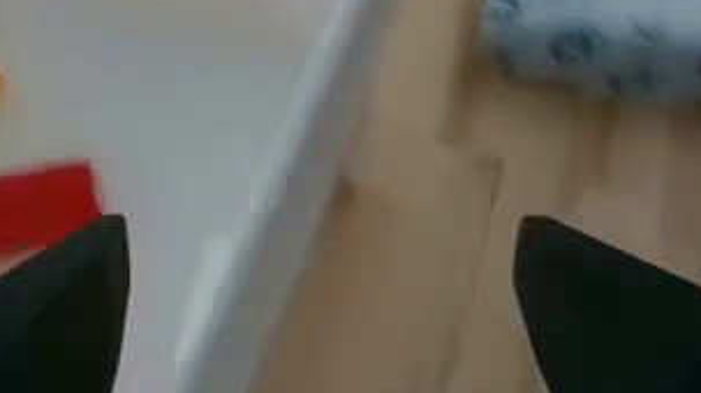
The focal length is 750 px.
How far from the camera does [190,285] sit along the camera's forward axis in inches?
16.69

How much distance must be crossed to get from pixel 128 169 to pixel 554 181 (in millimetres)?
269

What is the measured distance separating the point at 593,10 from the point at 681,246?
6.16 inches

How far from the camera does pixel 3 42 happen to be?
1.522 ft

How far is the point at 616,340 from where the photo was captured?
0.284ft

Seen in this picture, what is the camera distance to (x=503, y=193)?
19.28 inches

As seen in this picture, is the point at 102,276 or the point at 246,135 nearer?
the point at 102,276

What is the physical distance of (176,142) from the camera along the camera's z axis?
46.9 cm

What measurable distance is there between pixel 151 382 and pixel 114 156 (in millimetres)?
147

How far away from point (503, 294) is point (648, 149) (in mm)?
145

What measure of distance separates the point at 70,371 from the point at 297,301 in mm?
371

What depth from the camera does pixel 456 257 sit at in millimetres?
468

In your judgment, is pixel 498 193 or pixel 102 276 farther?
pixel 498 193

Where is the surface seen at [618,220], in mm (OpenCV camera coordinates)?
(161, 13, 483)

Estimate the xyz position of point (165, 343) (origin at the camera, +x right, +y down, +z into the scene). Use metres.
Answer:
(-0.101, 0.079, 0.407)

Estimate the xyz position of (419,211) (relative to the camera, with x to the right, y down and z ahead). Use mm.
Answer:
(42, 8, 481)

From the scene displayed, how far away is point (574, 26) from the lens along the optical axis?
48.9cm

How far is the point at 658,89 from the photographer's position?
0.482 meters

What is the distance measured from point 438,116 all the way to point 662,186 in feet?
0.473

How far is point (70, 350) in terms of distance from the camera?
3.11 inches
